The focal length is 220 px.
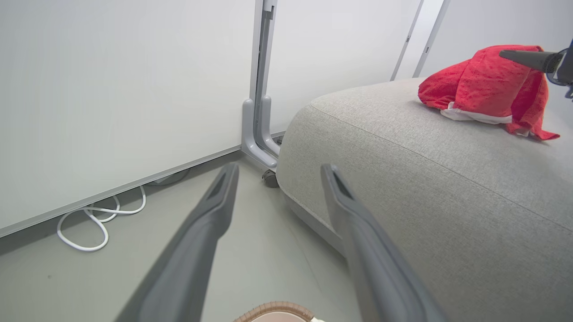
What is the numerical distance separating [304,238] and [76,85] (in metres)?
0.588

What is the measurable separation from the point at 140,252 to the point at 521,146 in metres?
0.757

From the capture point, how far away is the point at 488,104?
1.108 ft

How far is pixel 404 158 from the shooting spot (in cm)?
33.3

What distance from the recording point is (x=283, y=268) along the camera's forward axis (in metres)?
0.499

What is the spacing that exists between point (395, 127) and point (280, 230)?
15.25 inches

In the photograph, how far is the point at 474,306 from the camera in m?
0.289

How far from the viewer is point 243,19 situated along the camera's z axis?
556 mm

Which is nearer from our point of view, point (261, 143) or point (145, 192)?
point (145, 192)

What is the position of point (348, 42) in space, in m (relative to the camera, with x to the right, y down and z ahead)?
(0.259, -0.474, 0.914)

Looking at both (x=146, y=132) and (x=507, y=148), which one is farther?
(x=146, y=132)

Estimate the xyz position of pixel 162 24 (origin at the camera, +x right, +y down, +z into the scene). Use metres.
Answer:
(-0.254, -0.266, 0.436)

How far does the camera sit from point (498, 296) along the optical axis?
26.5 cm

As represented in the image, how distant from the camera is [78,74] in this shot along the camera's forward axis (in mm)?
377

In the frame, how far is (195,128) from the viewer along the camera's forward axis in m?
0.606

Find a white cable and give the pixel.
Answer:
[90,223]

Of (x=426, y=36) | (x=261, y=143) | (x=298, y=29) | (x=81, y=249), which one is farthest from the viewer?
(x=426, y=36)

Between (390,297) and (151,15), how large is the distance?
1.834 ft
